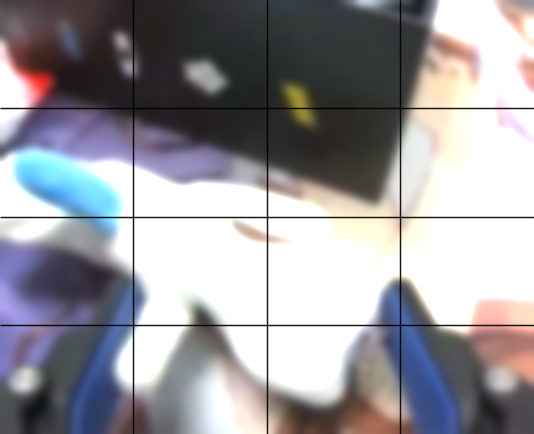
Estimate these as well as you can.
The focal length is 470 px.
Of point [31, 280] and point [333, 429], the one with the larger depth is point [31, 280].
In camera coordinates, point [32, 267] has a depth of 14.5 centimetres.
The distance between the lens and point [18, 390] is 7.0 centimetres.
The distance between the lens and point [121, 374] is 9.8 centimetres.
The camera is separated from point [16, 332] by 13.2 centimetres.
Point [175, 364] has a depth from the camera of 12.9 centimetres.
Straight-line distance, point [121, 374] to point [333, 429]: 5.9 centimetres.
